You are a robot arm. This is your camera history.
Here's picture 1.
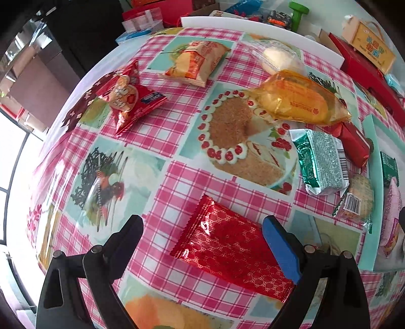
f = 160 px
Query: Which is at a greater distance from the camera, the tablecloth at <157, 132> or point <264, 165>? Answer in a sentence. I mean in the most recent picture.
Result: Comparing the tablecloth at <157, 132> with point <264, 165>, the object at greater depth is the tablecloth at <157, 132>.
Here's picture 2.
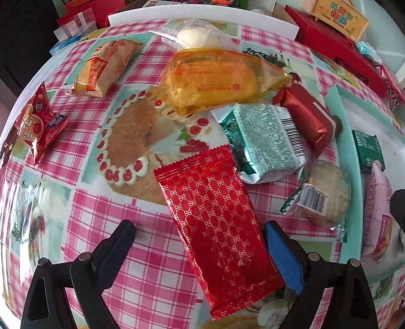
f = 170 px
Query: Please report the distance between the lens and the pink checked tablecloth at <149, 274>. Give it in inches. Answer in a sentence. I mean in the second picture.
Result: The image puts the pink checked tablecloth at <149, 274> at a depth of 3.8 in.
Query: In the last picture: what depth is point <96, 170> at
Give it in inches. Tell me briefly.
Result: Point <96, 170> is at a depth of 4.9 in.
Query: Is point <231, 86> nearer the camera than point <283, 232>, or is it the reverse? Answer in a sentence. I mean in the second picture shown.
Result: Between point <231, 86> and point <283, 232>, the one that comes first in depth is point <283, 232>.
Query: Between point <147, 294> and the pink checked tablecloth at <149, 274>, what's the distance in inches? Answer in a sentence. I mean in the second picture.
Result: From point <147, 294> to the pink checked tablecloth at <149, 274> it is 0.7 in.
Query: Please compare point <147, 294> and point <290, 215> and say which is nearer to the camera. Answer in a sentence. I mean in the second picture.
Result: Measured from the camera, the closer of point <147, 294> and point <290, 215> is point <147, 294>.
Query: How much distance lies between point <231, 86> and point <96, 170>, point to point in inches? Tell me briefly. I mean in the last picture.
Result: Between point <231, 86> and point <96, 170>, the distance is 5.1 in.
